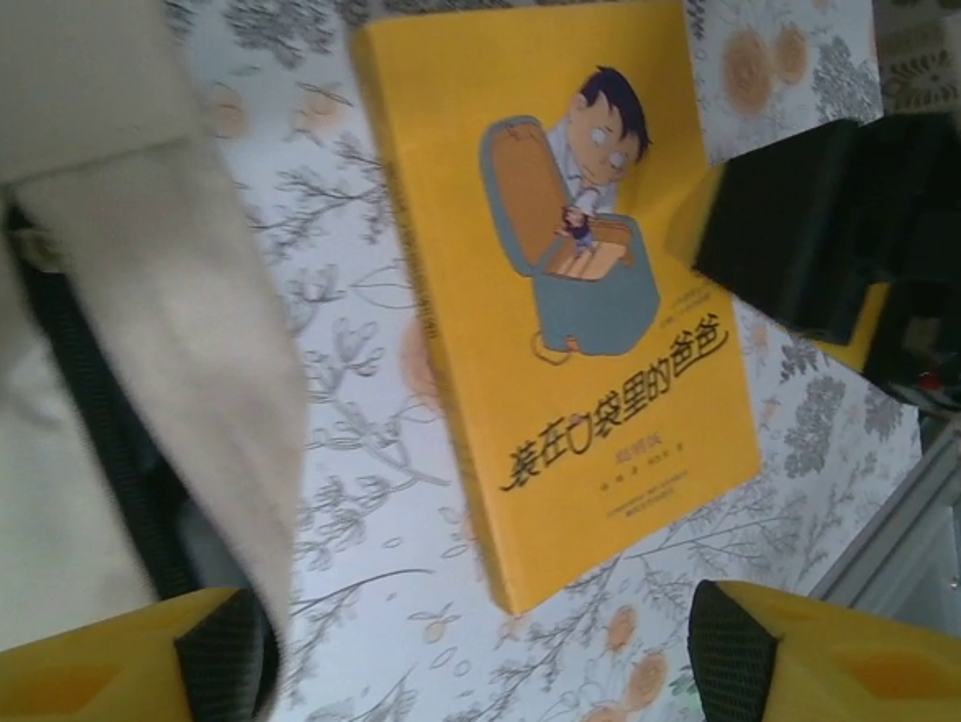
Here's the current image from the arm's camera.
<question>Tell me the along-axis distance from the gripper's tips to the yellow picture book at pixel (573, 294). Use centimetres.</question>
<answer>16.1 cm.</answer>
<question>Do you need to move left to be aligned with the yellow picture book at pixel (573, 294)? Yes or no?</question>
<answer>No.</answer>
